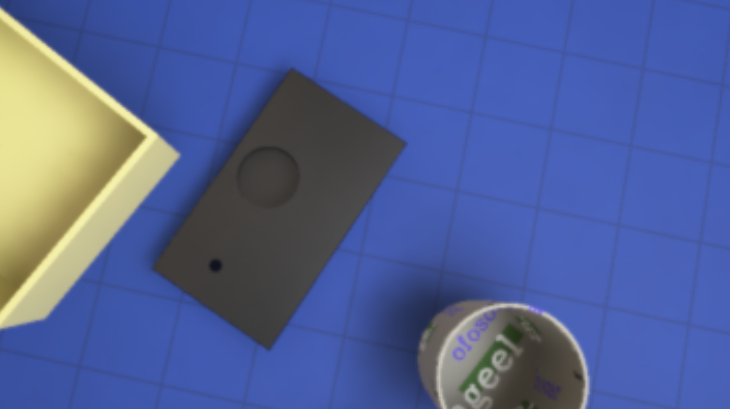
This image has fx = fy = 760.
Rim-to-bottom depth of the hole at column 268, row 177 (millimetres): 9
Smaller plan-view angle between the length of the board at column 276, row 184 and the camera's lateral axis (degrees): 56
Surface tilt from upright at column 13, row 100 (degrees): 90
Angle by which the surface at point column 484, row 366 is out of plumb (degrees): 90
